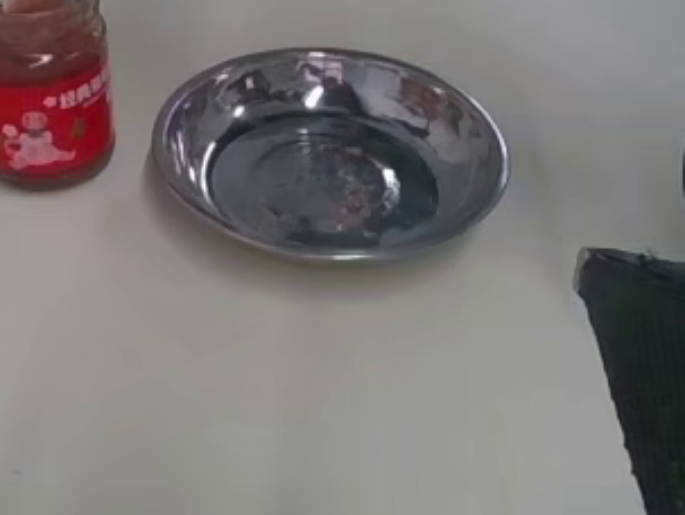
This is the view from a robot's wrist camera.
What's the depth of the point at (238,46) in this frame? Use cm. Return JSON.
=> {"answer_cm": 45}
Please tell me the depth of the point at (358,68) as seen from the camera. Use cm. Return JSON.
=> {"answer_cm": 40}
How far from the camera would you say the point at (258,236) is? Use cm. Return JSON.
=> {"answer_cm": 32}
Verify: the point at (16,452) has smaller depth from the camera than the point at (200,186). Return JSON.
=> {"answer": true}
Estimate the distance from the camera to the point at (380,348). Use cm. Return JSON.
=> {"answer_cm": 31}
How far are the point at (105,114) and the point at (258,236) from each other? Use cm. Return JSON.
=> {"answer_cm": 9}
